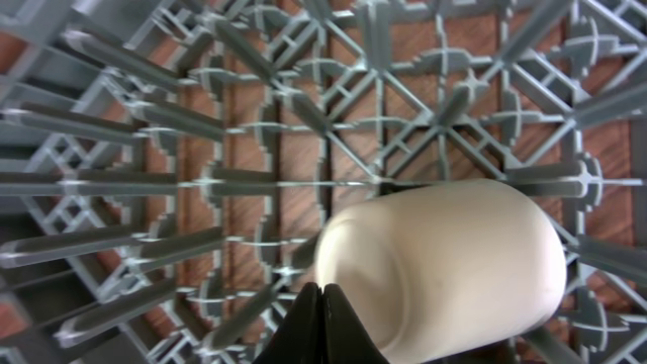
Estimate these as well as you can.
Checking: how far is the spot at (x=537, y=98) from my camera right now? approx. 7.6 inches
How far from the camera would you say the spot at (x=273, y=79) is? approx. 8.7 inches
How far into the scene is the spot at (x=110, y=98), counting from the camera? approx. 10.1 inches
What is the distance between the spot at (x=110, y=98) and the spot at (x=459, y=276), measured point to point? approx. 10.8 inches
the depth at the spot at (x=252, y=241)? approx. 9.1 inches
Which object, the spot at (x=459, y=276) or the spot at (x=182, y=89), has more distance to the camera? the spot at (x=182, y=89)
